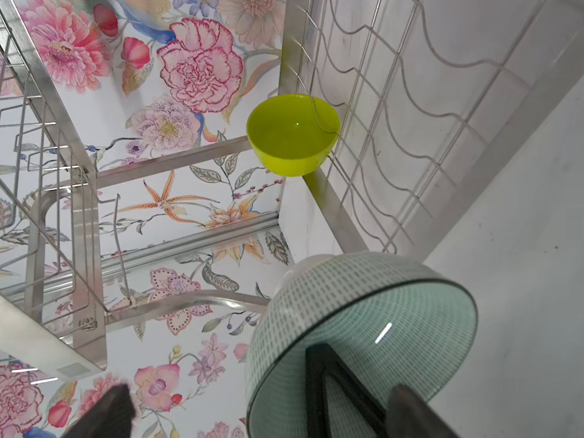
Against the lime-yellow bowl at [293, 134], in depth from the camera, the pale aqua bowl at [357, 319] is closer.
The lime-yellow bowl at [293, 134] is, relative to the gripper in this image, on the right.
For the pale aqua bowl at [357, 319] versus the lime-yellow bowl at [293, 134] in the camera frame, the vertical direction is down.
